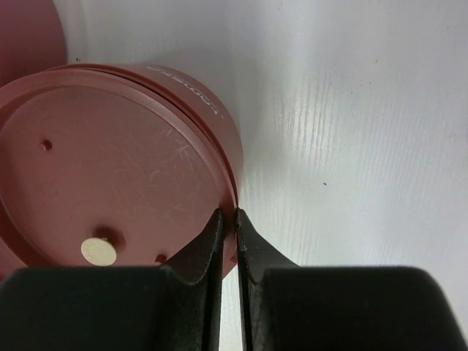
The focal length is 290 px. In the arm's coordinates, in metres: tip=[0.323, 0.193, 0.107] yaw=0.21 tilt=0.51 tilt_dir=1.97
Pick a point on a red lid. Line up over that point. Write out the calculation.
Red lid: at (103, 161)
Spot straight below the gripper: (228, 216)
Gap right in the picture ≈ -0.067 m
Gap up in the picture ≈ 0.028 m
Picture right, in the arm's axes = (cos(yaw), sin(yaw)) = (cos(0.21), sin(0.21)) = (0.978, 0.208)
Picture up, in the arm's axes = (-sin(yaw), cos(yaw)) = (-0.208, 0.978)
Move = gap right × picture right + gap up × picture up = -0.067 × (0.978, 0.208) + 0.028 × (-0.208, 0.978) = (-0.071, 0.013) m
Target = tip + move = (0.323, 0.193) + (-0.071, 0.013) = (0.252, 0.206) m
Length of the move = √((-0.071)² + 0.013²) = 0.072 m
Lined up to begin with (within 0.02 m)? 0.072 ≥ 0.02, so no
